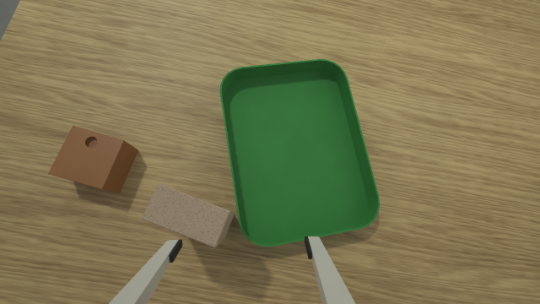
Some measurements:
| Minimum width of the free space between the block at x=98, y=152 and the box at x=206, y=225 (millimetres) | 80 |
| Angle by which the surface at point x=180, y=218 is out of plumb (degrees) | 90 |
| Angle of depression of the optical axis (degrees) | 75 |
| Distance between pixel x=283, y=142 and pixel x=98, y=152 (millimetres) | 223 |
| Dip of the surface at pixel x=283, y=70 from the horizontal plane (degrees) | 89 |
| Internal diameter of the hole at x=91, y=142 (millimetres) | 13 |
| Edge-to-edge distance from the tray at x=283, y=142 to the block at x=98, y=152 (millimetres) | 115 |
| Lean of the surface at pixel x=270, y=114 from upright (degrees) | 90 |
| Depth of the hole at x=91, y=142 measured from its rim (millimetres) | 5 |
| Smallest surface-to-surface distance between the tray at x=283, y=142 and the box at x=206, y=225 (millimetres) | 4 |
